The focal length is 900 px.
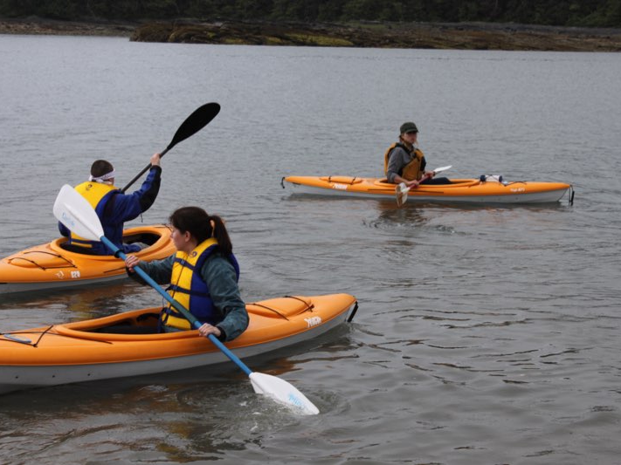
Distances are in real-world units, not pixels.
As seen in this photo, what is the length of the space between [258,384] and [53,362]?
1.38 meters

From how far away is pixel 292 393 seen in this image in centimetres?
604

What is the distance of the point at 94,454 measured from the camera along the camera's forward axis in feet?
17.7

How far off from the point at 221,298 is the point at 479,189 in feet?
26.8

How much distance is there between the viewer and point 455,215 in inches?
510

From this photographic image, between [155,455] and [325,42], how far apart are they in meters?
63.5

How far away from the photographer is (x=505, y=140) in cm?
2248

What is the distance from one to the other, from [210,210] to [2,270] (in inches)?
212

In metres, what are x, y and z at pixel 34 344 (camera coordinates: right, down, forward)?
(-1.85, 0.75, 6.03)

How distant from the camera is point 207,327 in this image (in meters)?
6.17

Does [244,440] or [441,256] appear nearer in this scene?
[244,440]

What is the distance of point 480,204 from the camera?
45.0 ft

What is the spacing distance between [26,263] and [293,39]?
5976 centimetres

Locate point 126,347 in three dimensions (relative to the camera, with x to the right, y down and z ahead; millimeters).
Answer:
(-1283, 803, 6269)

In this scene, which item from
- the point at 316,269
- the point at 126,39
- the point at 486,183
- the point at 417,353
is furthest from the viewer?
the point at 126,39

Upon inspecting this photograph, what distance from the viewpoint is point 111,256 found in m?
8.85

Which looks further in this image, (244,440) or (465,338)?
(465,338)

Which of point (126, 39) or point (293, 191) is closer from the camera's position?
point (293, 191)

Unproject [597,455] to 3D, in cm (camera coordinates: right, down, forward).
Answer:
(178, 138, 555)

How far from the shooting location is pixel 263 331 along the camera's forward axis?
6913 millimetres

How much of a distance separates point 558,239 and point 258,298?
465 centimetres

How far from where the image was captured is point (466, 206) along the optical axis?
1357cm

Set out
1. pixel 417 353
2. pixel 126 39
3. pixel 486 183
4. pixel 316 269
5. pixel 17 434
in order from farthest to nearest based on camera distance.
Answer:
1. pixel 126 39
2. pixel 486 183
3. pixel 316 269
4. pixel 417 353
5. pixel 17 434
